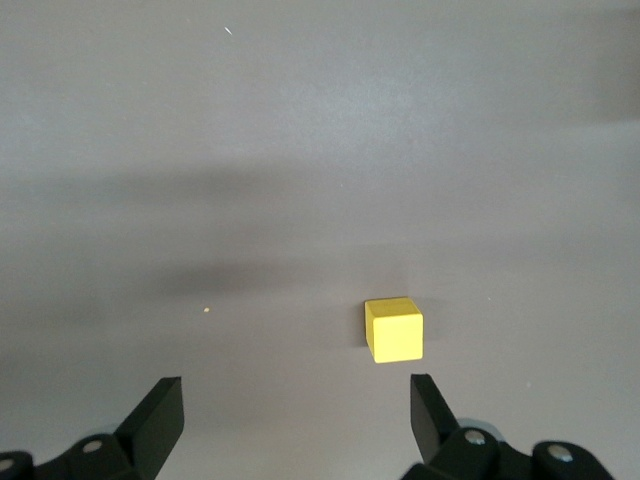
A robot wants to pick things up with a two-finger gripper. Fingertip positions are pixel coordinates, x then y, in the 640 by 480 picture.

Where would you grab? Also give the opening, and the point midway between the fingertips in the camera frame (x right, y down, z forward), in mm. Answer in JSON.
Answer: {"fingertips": [[358, 349], [414, 289]], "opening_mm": 88, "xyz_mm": [67, 83, 408]}

